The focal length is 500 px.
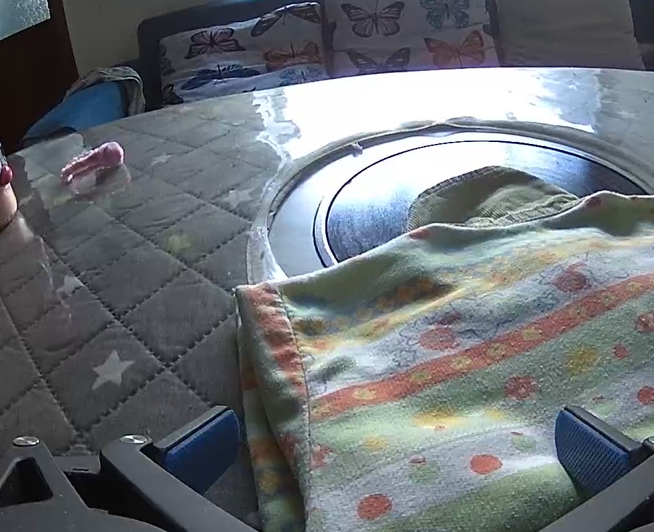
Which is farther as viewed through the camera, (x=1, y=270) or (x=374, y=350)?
(x=1, y=270)

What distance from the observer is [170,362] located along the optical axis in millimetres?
223

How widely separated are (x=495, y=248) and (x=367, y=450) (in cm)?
13.0

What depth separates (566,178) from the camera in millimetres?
324

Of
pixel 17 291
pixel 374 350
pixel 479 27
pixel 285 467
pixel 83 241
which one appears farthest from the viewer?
pixel 479 27

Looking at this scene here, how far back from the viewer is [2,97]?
2.037 metres

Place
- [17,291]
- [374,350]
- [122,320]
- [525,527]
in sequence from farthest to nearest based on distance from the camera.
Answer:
[17,291]
[122,320]
[374,350]
[525,527]

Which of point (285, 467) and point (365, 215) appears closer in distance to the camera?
point (285, 467)

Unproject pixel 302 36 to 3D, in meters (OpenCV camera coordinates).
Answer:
(-0.110, -0.823, 1.645)

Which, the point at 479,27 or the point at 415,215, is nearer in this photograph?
the point at 415,215

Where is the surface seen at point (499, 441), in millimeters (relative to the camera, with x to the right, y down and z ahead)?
(53, 54, 139)

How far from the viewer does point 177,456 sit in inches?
4.20

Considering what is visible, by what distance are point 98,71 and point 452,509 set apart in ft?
5.968

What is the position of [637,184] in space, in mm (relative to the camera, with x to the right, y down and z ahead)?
(228, -64, 311)

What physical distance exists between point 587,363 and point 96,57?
7.214 feet

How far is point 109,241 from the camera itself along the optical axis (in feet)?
1.082

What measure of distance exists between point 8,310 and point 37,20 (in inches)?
96.98

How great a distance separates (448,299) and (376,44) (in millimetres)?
1634

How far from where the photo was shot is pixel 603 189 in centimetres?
31.0

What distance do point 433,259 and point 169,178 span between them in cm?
26.4

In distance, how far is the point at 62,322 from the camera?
0.261m

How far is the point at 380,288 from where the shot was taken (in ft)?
0.718

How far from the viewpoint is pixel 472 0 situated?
1.565 m
